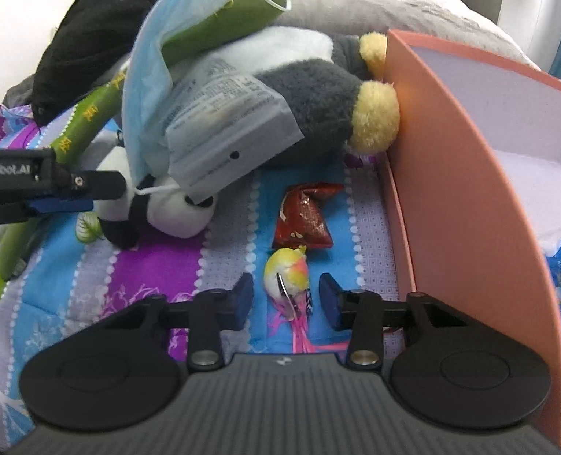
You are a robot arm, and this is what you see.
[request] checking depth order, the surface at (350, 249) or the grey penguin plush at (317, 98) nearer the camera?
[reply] The grey penguin plush at (317, 98)
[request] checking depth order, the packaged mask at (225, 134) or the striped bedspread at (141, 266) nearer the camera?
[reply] The packaged mask
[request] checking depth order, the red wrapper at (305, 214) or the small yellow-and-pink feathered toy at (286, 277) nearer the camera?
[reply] The small yellow-and-pink feathered toy
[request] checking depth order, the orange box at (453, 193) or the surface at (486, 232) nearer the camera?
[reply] The surface at (486, 232)
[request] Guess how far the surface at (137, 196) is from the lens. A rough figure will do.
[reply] 0.17 m
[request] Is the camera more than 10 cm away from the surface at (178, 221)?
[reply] Yes
